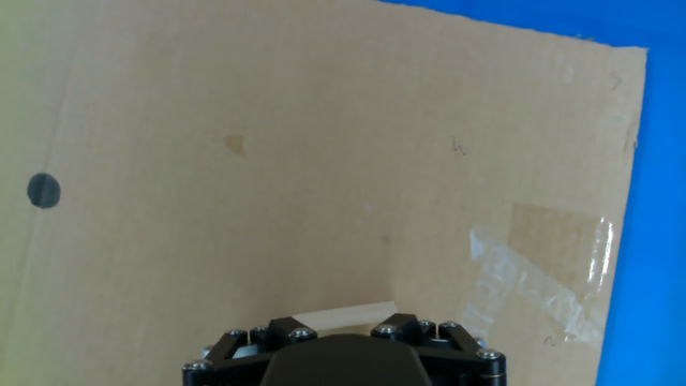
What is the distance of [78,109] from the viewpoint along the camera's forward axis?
0.309m

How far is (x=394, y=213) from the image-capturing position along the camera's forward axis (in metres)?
0.296

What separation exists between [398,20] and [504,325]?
0.198 metres

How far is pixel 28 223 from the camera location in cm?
30.4

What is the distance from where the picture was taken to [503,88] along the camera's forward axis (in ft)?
0.985

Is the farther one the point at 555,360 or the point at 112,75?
the point at 112,75

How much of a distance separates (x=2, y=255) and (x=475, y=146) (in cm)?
30.2

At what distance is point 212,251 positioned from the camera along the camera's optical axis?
298mm

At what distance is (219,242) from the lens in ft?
0.979

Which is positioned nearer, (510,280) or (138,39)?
(510,280)

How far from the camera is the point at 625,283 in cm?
29.2

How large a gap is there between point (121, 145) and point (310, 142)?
0.390ft

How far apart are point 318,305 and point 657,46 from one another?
26.4 cm

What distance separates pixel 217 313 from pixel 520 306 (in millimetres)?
183

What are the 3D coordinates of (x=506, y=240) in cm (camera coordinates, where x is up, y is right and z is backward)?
(-2.5, 9.6, -29.3)

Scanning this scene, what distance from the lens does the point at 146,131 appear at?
0.306 meters

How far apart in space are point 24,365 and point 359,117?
0.844 ft

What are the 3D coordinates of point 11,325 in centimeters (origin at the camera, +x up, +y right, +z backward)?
(-7.8, -20.8, -29.9)

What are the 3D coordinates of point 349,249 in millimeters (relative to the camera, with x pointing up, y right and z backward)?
(-30, 2, -295)

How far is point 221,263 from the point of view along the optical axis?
29.7 cm
